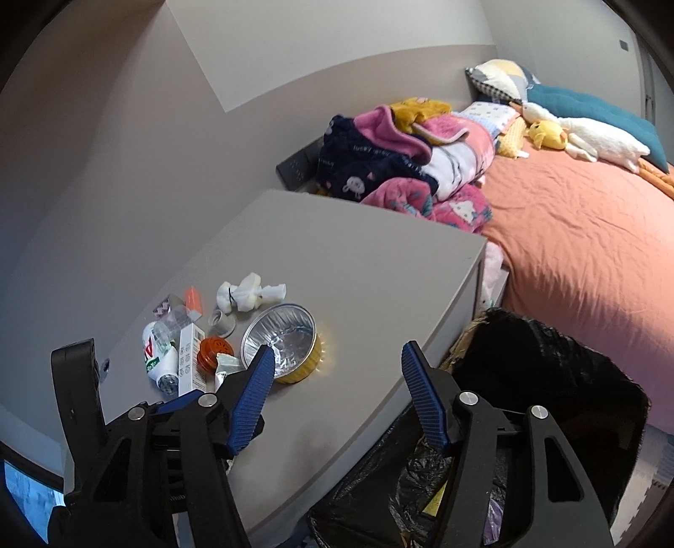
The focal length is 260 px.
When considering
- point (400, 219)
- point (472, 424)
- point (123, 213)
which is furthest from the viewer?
point (123, 213)

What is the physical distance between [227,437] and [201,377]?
25.2 cm

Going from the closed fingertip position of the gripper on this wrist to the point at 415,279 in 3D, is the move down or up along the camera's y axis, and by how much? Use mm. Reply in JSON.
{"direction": "up", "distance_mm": 41}

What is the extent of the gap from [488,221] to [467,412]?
0.668 m

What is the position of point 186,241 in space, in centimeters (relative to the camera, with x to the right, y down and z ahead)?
(-32.5, -9.1, 48.5)

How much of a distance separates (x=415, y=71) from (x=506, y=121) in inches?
20.38

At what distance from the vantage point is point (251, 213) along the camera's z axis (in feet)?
1.701

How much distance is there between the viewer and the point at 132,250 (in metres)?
0.400

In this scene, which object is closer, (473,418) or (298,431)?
(473,418)

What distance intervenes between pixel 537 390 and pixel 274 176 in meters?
0.690

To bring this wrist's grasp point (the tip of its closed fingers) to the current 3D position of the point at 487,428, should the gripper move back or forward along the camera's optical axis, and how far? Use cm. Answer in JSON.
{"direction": "back", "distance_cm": 7.0}

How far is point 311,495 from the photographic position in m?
0.192

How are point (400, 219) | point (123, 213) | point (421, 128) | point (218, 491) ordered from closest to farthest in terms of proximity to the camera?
point (218, 491) < point (400, 219) < point (123, 213) < point (421, 128)

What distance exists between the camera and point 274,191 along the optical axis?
55.4 cm

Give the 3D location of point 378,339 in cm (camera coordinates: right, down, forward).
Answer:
(3.8, 5.2, 23.8)

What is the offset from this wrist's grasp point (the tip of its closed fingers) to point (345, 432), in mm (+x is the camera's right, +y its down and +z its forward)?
(5, 87, 61)

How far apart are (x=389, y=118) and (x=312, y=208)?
0.820ft

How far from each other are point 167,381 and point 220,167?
435mm

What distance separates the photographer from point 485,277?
0.525m

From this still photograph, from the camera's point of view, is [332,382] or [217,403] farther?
[332,382]

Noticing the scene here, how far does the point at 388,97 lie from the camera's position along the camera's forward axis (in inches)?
27.96

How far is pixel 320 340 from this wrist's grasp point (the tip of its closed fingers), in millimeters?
133

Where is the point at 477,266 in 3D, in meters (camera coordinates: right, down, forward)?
(0.161, -0.020, 0.267)

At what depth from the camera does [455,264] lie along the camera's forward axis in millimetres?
258

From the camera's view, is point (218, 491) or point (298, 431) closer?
point (218, 491)

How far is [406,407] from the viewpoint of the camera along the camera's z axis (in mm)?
275

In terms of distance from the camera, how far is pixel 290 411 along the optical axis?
0.716ft
